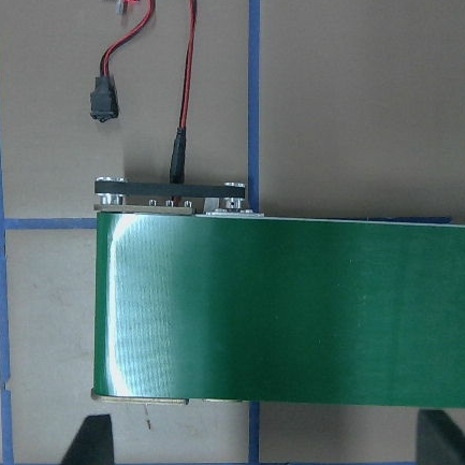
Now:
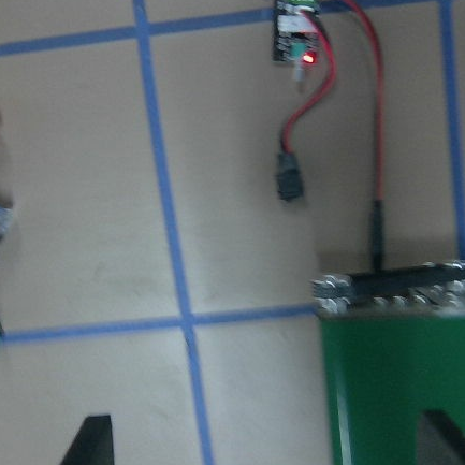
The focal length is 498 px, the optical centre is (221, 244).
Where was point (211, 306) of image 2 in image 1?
[23, 213]
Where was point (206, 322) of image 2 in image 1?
[18, 227]
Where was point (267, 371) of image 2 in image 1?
[70, 278]
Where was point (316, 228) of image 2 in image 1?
[125, 149]
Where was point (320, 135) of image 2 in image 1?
[136, 67]
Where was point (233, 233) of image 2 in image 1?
[50, 146]
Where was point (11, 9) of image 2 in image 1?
out of view
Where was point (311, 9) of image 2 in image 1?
out of view
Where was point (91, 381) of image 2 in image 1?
out of view
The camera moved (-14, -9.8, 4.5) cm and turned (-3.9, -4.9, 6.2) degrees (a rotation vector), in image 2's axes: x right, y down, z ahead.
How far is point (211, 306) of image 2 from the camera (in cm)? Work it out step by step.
Same point in image 1: (23, 213)
Lens distortion: small
With the camera's turn undone = (23, 213) rotated by (3.9, 4.9, -6.2) degrees = (66, 199)
Disparity in x = 66 - 211 = -145 px
Pixels from centre = 66 - 221 = -155 px
Depth = (focal length * move right - pixels from centre * move ahead) / disparity = (498 * (-14) - (-155) * 4.5) / (-145) = (-6972 - (-697.5)) / (-145) = -6274.5 / (-145) = 43.3 cm
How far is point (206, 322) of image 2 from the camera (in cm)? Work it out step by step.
Same point in image 1: (18, 227)
Lens distortion: small
With the camera's turn undone = (18, 227) rotated by (3.9, 4.9, -6.2) degrees = (63, 213)
Disparity in x = 63 - 206 = -143 px
Pixels from centre = 63 - 221 = -158 px
Depth = (focal length * move right - pixels from centre * move ahead) / disparity = (498 * (-14) - (-158) * 4.5) / (-143) = (-6972 - (-711)) / (-143) = -6261 / (-143) = 43.8 cm
